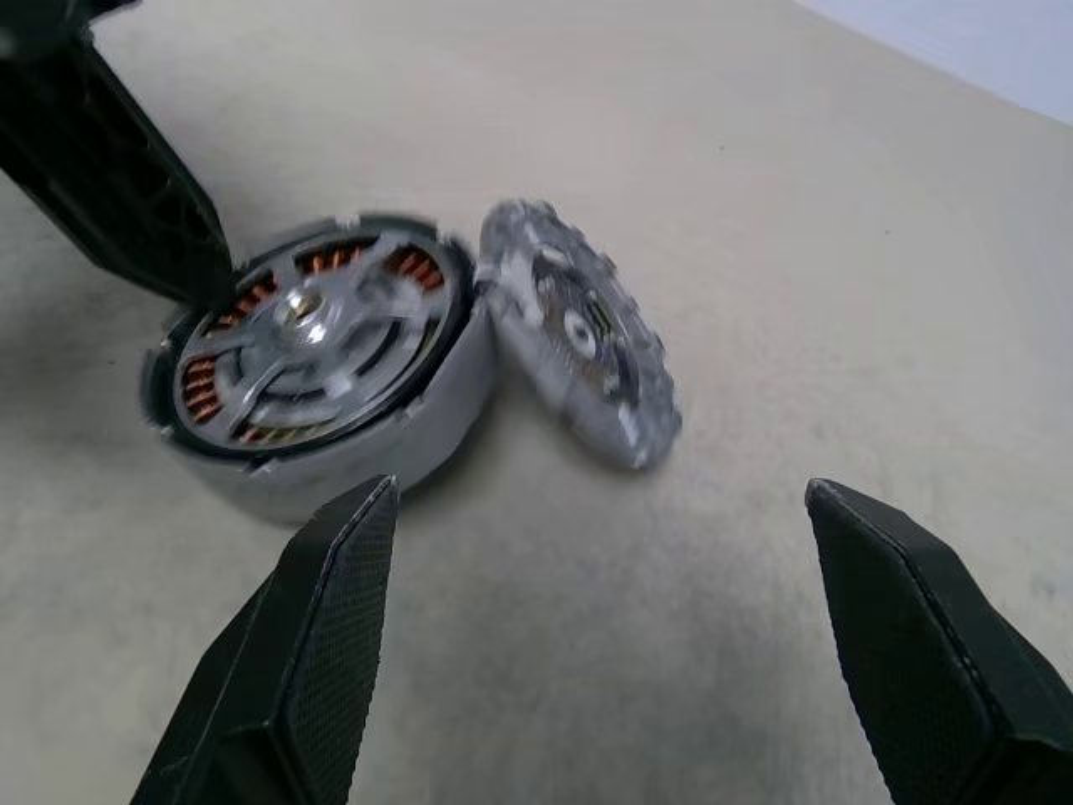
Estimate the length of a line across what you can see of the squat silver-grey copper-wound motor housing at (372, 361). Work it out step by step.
True size ≈ 12.5 cm
Opposite edges: (142, 398), (639, 319)
Size in pixels = √((639 − 142)² + (398 − 319)²) = 503 px
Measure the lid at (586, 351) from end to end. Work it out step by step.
True size ≈ 7.8 cm
Opposite edges: (497, 207), (655, 462)
Size in pixels = √((655 − 497)² + (462 − 207)²) = 300 px
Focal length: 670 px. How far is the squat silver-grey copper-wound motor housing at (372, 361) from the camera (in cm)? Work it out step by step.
Distance from the camera = focal length × true size ÷ size in pixels = 670 × 12.5 ÷ 503 = 16.7 cm
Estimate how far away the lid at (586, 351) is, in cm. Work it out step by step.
Distance from the camera = focal length × true size ÷ size in pixels = 670 × 7.8 ÷ 300 = 17.4 cm
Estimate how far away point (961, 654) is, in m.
0.07
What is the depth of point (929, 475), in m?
0.19
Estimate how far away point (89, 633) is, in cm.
14.2
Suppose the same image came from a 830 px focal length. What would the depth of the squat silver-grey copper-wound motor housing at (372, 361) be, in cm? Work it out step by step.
Distance from the camera = focal length × true size ÷ size in pixels = 830 × 12.5 ÷ 503 = 20.6 cm
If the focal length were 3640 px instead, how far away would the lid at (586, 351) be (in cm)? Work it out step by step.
Distance from the camera = focal length × true size ÷ size in pixels = 3640 × 7.8 ÷ 300 = 94.6 cm
